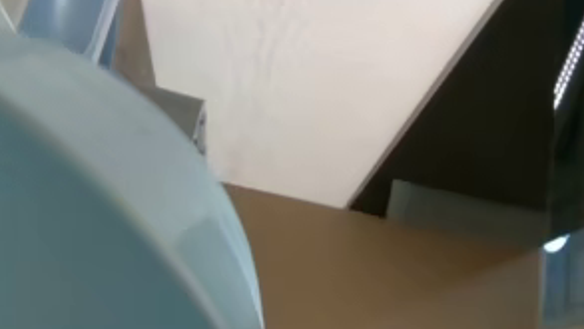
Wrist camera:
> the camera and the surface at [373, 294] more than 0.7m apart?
yep
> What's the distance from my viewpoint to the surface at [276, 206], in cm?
130.7cm
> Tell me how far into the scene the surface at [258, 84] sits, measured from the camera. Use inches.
34.7in
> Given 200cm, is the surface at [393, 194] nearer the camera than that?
yep
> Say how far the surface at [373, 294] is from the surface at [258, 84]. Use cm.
55.4cm
